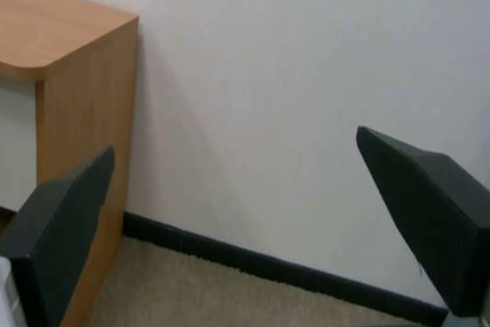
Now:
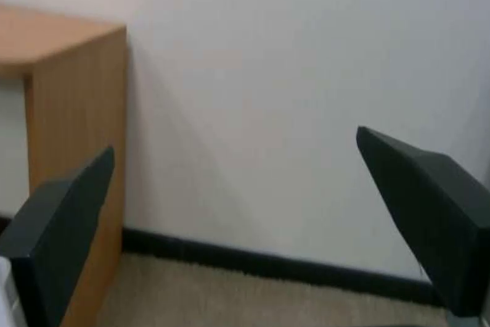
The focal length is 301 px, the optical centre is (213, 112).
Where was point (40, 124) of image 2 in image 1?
[49, 126]
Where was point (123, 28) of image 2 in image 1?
[135, 19]
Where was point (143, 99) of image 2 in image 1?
[151, 91]
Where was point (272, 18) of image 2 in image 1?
[288, 25]
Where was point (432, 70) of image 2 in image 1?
[447, 97]
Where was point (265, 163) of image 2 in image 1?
[269, 168]
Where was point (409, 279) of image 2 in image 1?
[401, 295]
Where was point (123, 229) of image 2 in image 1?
[125, 213]
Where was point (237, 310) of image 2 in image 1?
[231, 306]
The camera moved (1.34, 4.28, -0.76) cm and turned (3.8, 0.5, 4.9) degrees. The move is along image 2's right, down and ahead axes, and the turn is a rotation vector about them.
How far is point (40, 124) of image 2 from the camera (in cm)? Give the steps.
Match in image 1: (49, 126)
Lens distortion: small
Corrected for the turn = (49, 126) rotated by (-3.8, -0.5, -4.9) degrees = (47, 160)
Parallax in y = 160 - 124 = 36 px
Pixels from centre = 160 - 112 = 48 px
Depth = (focal length * move down - pixels from centre * move ahead) / parallax = (301 * 4.28 - 48 * (-0.76)) / 36 = (1288.28 - (-36.48)) / 36 = 1324.76 / 36 = 36.8 cm
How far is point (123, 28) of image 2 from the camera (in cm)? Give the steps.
Match in image 1: (135, 19)
Lens distortion: small, but non-square pixels can throw off triangulation
Estimated depth ~ 61.9 cm
